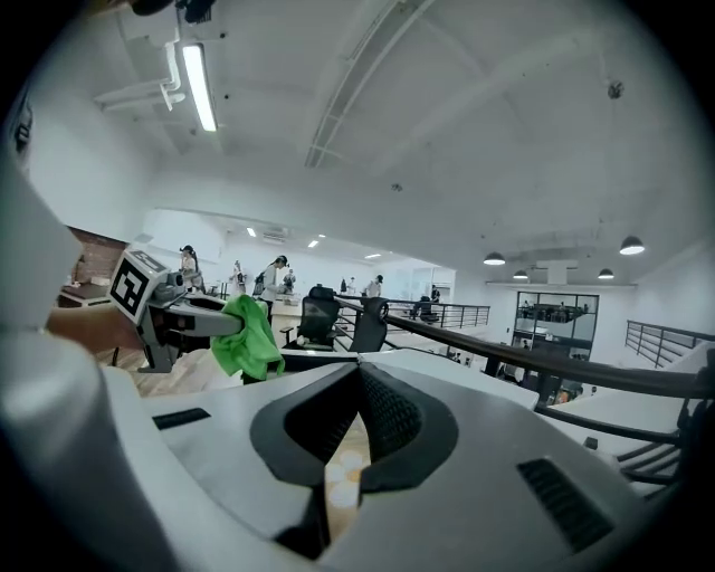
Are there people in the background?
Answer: Yes, there are.
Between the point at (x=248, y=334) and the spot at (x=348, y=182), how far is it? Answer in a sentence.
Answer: I'd say 366 cm.
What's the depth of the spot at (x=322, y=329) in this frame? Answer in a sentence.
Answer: It's roughly 205 cm from the lens.
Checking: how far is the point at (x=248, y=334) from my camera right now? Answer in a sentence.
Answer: The point at (x=248, y=334) sits about 21 cm away.
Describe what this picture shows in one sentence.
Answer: A wide-angle view from a gripper in a bright, white-walled room with railings, office chairs and several people in the background, while another gripper with a black-and-white marker holds a green cloth on the left.
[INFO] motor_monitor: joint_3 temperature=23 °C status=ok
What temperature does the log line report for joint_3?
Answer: 23 °C
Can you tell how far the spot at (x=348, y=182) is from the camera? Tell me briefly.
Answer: Roughly 319 cm.
